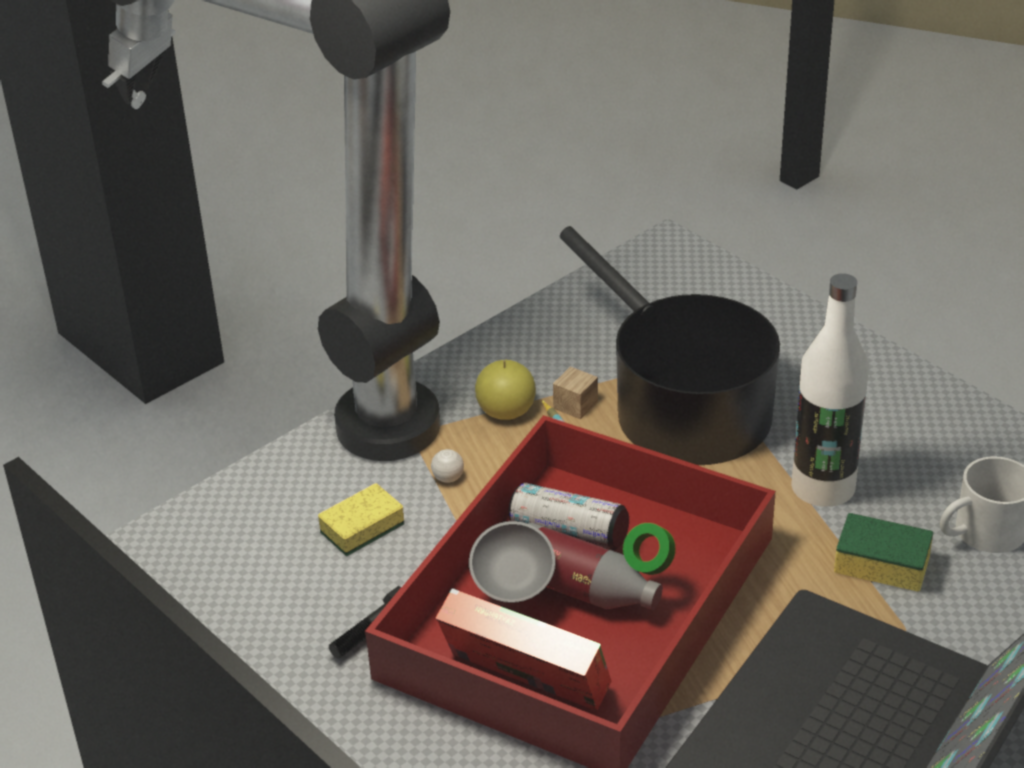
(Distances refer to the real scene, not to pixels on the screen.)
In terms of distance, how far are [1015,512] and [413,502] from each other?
2.294ft

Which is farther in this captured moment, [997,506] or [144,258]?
[144,258]

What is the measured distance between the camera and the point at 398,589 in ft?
6.852

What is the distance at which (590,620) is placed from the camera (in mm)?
2081

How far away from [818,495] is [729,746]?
399 millimetres

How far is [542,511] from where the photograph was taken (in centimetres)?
215.0

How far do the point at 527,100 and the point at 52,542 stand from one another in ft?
9.419

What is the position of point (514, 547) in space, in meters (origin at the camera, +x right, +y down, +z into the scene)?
(0.003, 0.183, 2.092)

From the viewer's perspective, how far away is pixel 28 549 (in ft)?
7.041

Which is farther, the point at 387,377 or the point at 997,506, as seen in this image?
the point at 387,377

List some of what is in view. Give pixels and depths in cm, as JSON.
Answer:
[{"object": "bowl", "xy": [512, 561], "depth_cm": 208.4}, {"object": "box", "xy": [525, 649], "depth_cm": 193.7}]

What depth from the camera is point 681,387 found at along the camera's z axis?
2.394 m

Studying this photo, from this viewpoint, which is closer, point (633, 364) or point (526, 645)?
point (526, 645)

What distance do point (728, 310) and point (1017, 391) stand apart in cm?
160.7

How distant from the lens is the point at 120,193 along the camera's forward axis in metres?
3.532

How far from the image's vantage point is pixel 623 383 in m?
2.280

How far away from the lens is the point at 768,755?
1.913 metres

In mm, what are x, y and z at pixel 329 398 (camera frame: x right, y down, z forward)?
(-373, 30, 3828)
